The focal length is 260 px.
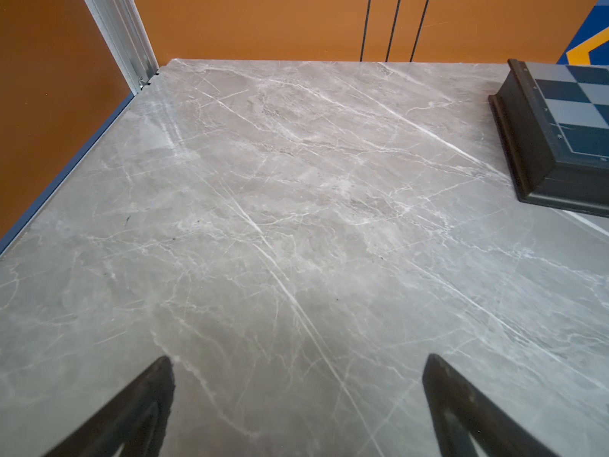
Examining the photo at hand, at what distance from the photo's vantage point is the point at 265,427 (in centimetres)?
12.9

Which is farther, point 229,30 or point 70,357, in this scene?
point 229,30

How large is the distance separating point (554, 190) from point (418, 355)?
0.168 meters

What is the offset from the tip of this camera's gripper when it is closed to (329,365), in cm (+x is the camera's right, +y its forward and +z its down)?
(1.7, 4.9, 2.2)

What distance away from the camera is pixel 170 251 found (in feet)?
0.611

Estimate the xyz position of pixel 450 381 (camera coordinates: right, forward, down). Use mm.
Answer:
(46, 83, 45)

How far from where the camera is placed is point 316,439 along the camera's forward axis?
0.414 feet

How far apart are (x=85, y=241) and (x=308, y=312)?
177 millimetres

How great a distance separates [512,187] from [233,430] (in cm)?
26.0

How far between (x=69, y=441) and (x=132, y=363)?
0.326ft

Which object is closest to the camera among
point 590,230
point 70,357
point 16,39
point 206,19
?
point 70,357

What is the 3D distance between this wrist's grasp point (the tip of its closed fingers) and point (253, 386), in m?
0.059

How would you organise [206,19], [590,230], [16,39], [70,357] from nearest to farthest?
[70,357], [590,230], [16,39], [206,19]

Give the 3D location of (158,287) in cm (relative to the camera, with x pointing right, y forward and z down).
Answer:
(-9.9, 17.1, 3.7)

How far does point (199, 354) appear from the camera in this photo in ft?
0.484

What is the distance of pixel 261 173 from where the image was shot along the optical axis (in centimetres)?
23.2

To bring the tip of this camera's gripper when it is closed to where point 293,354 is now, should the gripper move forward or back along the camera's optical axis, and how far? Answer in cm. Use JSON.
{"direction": "forward", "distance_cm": 5.2}

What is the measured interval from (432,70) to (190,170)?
0.331 metres

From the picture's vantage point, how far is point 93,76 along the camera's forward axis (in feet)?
1.062

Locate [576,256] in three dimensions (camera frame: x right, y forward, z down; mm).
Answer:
(188, 182, 18)

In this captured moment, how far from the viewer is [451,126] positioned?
0.880ft

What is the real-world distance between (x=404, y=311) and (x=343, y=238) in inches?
2.41

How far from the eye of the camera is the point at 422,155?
0.797ft

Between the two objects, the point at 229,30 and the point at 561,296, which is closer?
the point at 561,296

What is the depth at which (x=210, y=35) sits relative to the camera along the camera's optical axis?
369mm

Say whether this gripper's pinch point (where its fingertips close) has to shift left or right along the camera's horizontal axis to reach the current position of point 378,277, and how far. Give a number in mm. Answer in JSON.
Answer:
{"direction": "right", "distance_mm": 53}

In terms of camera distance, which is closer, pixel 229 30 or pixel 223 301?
pixel 223 301
